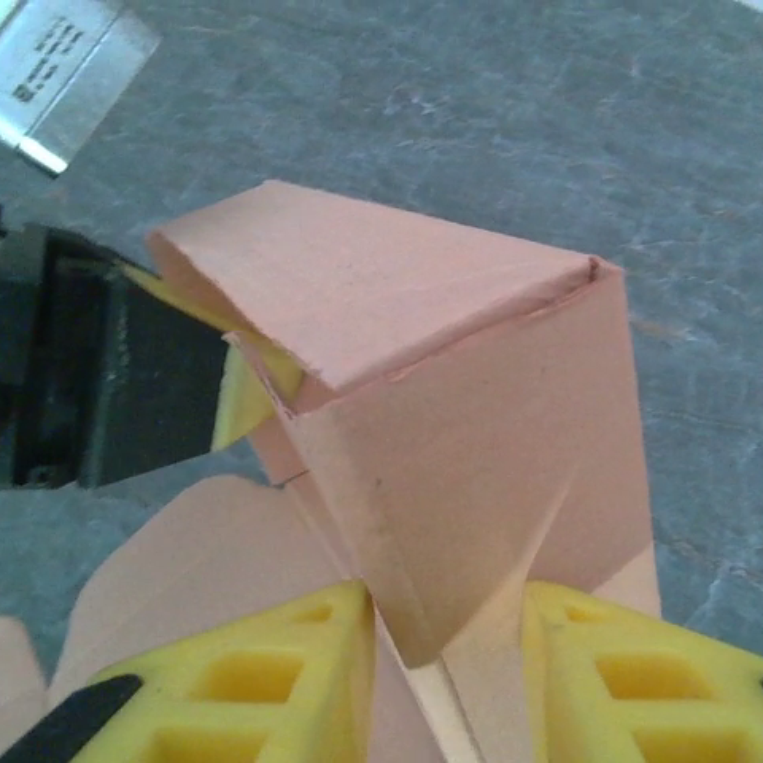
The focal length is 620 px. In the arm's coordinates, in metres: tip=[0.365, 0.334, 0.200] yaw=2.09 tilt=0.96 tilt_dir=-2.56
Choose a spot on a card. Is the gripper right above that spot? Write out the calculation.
Card: at (189, 573)
Going straight down, the gripper lands at: (452, 610)
Gap right in the picture ≈ -0.132 m
Gap up in the picture ≈ 0.041 m
Picture right, in the arm's axes = (cos(yaw), sin(yaw)) = (cos(2.09), sin(2.09)) = (-0.496, 0.868)
Picture up, in the arm's axes = (-sin(yaw), cos(yaw)) = (-0.868, -0.496)
Move = gap right × picture right + gap up × picture up = -0.132 × (-0.496, 0.868) + 0.041 × (-0.868, -0.496) = (0.030, -0.135) m
New position = tip + move = (0.365, 0.334) + (0.030, -0.135) = (0.395, 0.199) m
Length of the move = √(0.030² + (-0.135)²) = 0.138 m
Lined up (within 0.02 m)? 0.138 ≥ 0.02, so no
